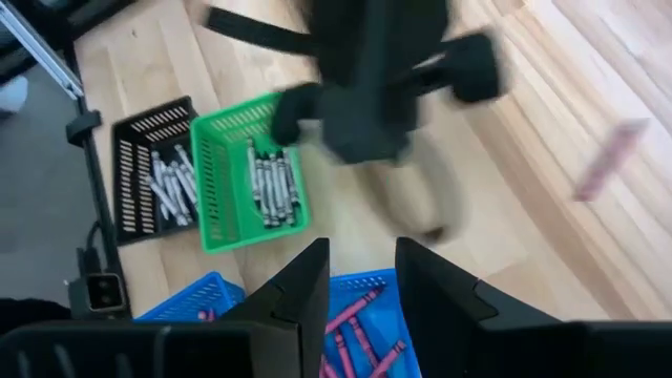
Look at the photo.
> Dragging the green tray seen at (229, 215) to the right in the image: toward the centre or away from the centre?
toward the centre
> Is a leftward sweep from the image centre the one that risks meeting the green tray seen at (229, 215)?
yes
